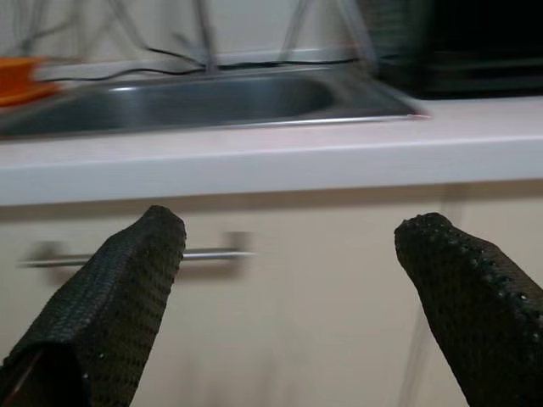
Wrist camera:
**Question:** Tell which is farther away: pixel (410, 142) or pixel (384, 392). Reply in plain English.
**Answer:** Pixel (384, 392) is the farther one.

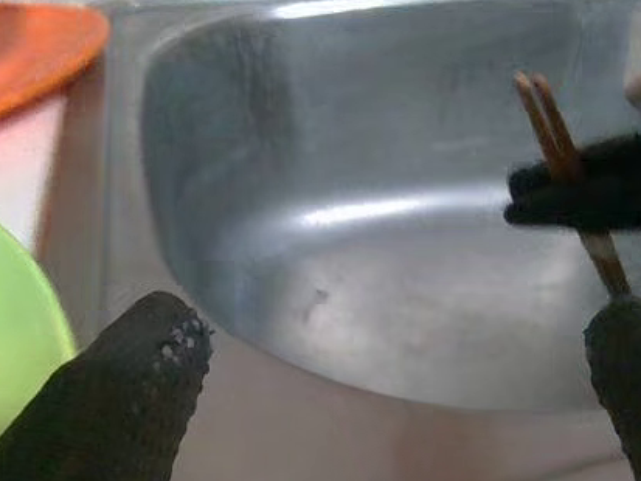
**Question:** Tell which is farther away: pixel (51, 168) or pixel (38, 294). Reply in plain English.
**Answer:** Pixel (51, 168) is the farther one.

